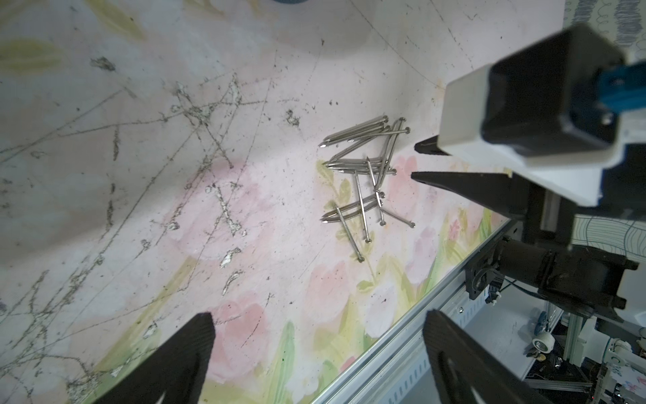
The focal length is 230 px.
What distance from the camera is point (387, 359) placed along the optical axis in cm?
30.4

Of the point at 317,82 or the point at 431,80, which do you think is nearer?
the point at 317,82

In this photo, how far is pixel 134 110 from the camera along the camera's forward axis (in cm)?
13.0

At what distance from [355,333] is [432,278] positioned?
144 mm

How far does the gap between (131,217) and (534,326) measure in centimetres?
94.9

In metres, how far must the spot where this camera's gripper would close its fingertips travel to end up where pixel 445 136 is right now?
0.094

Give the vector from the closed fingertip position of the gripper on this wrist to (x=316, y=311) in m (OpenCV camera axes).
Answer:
(-0.002, 0.057, 0.131)

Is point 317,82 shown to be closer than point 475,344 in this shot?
No

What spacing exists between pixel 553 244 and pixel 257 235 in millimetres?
186

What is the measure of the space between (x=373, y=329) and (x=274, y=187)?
21.5cm

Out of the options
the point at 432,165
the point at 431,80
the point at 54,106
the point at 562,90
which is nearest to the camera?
the point at 562,90

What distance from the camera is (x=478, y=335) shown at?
44.6cm

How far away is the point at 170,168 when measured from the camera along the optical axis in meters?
0.143

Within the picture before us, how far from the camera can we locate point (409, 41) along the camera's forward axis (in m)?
0.228

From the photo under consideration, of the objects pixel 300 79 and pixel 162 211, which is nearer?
pixel 162 211

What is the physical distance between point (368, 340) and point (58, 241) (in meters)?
0.292

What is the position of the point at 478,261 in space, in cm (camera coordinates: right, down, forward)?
(26.6, 10.1, 37.5)

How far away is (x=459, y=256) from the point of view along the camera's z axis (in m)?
0.359

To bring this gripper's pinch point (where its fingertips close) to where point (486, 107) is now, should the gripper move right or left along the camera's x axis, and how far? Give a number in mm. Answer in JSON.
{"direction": "right", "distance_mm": 63}

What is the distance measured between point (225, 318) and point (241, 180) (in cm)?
10.4

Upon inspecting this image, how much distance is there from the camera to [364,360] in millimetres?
279

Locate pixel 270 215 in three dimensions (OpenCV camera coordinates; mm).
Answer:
(-39, 14, 183)

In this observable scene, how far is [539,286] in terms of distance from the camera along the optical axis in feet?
1.134

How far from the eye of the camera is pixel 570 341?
3.133 feet

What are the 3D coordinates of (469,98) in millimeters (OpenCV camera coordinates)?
(61, -37, 92)

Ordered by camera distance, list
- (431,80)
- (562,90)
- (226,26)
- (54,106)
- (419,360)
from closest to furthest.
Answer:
(562,90) < (54,106) < (226,26) < (431,80) < (419,360)

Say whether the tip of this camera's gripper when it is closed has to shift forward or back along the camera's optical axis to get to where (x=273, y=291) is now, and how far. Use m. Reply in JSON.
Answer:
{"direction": "forward", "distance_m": 0.102}
